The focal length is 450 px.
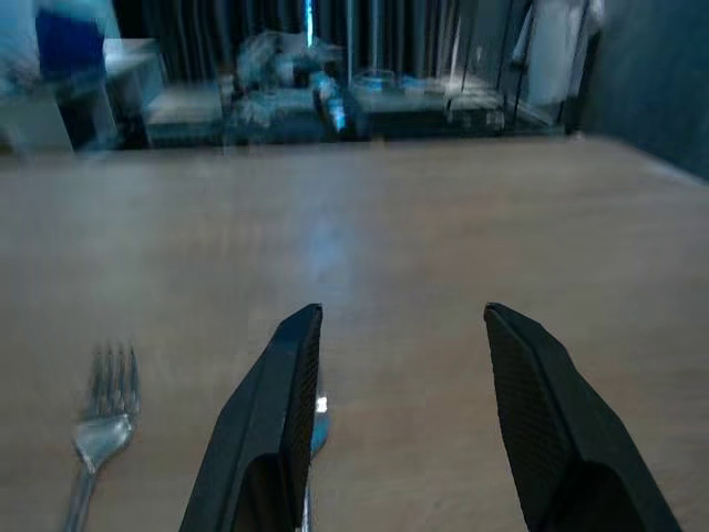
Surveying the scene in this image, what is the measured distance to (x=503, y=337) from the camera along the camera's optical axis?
8.7 cm

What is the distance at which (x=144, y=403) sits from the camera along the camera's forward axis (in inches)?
7.09

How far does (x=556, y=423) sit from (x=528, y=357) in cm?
1.8

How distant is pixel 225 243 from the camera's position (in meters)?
0.284

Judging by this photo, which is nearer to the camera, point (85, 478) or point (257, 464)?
point (257, 464)

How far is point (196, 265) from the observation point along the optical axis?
26.1 cm

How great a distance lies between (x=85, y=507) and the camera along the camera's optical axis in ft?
0.491

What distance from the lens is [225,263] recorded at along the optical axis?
264 mm

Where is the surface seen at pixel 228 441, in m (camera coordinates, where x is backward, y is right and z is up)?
(-0.064, -0.018, -0.026)

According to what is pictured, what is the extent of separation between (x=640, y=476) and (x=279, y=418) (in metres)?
0.051

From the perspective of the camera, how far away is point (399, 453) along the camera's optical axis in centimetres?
15.6

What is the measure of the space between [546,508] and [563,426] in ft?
0.058

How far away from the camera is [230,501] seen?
2.25 inches

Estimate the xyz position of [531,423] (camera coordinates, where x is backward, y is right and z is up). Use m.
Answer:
(-0.074, 0.030, -0.027)

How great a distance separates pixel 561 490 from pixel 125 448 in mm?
154

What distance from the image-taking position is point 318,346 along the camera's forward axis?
0.316 feet

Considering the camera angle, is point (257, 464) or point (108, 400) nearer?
point (257, 464)

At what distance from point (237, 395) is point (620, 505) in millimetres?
58

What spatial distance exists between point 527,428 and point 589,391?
0.012 m

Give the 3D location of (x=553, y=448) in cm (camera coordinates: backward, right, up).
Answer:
(-7.1, 3.2, -3.0)

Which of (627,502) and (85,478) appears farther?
(85,478)
